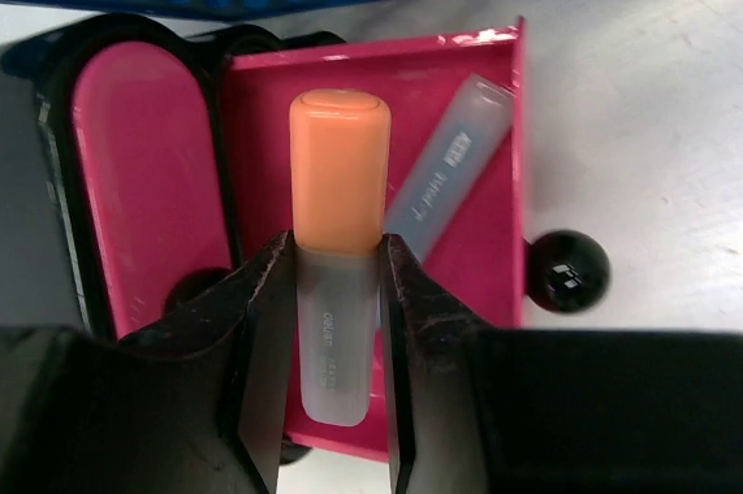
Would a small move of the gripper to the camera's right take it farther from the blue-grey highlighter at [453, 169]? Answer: no
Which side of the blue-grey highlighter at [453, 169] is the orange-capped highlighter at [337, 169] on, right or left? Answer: left
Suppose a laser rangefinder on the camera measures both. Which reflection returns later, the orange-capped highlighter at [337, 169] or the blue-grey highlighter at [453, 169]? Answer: the blue-grey highlighter
